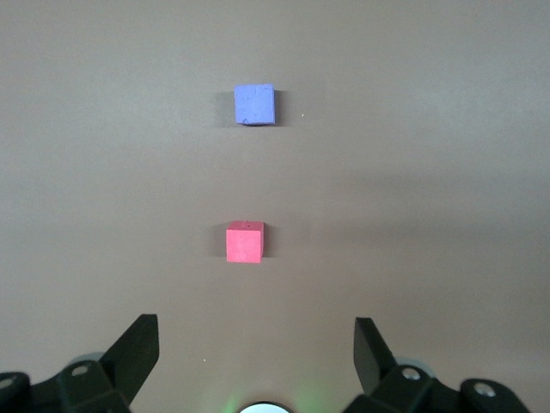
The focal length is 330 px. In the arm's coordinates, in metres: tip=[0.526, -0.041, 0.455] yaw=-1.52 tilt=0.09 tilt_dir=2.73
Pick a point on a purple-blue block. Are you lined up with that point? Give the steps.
Purple-blue block: at (254, 99)
Spot straight below the gripper: (282, 201)
Error right in the picture ≈ -0.039 m
Error up in the picture ≈ 0.174 m
Picture right, in the arm's axes = (cos(yaw), sin(yaw)) = (cos(-1.52), sin(-1.52)) = (0.051, -0.999)
Picture up, in the arm's axes = (-sin(yaw), cos(yaw)) = (0.999, 0.051)
Move = error right * picture right + error up * picture up = -0.039 * (0.051, -0.999) + 0.174 * (0.999, 0.051) = (0.172, 0.048) m
Goal = tip + move = (0.526, -0.041) + (0.172, 0.048) = (0.698, 0.007) m
Distance to move = sqrt(0.172^2 + 0.048^2) = 0.179 m
Lined up (within 0.02 m)? 0.179 >= 0.02, so no
